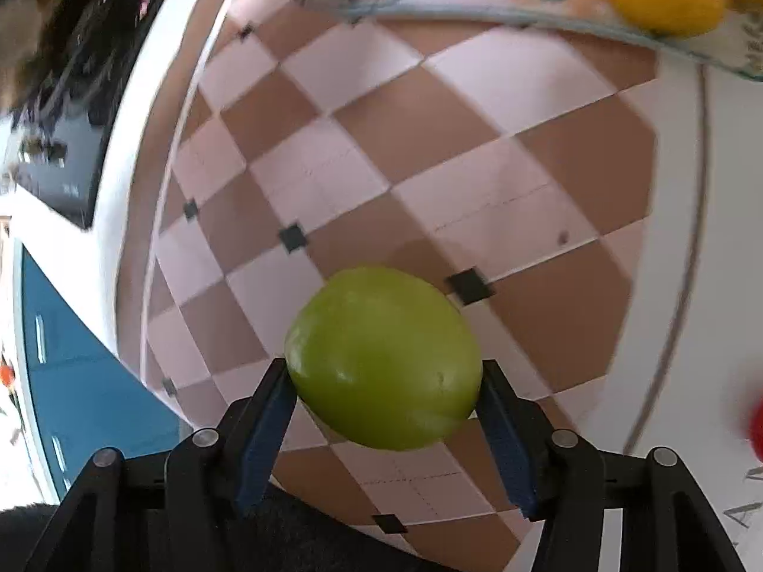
1. Planning a pinch grasp: is the green apple at (384, 360) narrower than the 2 cm finger gap?
No.
